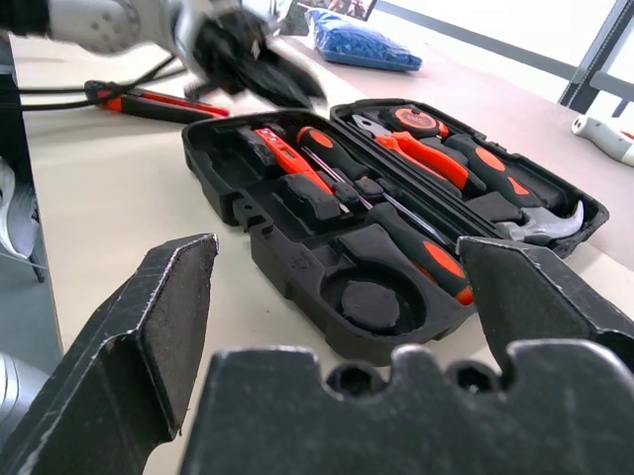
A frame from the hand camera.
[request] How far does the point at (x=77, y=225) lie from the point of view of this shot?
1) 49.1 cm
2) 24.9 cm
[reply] 2)
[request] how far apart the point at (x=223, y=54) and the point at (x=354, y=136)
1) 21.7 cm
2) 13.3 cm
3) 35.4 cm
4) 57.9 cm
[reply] 2)
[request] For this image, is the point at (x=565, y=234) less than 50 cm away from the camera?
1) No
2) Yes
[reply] 2)
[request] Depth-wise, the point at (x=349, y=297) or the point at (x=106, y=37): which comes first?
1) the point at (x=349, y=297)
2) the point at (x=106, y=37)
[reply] 1)
